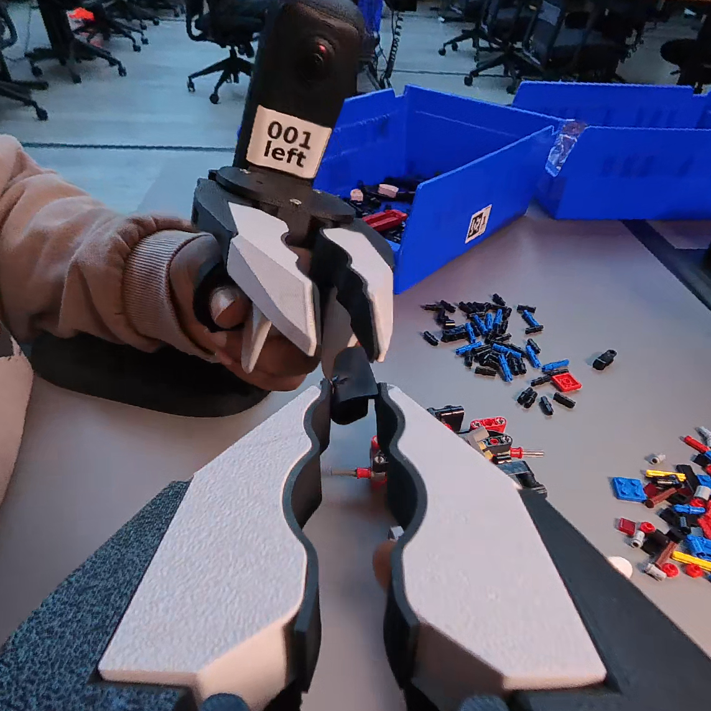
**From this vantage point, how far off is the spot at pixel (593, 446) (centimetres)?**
33.2 cm, roughly.

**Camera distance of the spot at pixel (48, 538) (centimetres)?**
Roughly 26.1 cm from the viewpoint.

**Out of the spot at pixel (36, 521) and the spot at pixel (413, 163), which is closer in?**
It looks like the spot at pixel (36, 521) is nearer.

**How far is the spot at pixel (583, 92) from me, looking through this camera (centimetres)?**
It's 74.1 cm away.

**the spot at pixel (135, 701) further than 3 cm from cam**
yep

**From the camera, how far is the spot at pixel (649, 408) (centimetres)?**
That's 36.5 cm.

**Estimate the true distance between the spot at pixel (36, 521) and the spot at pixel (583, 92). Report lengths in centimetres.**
My estimate is 80.6 cm.

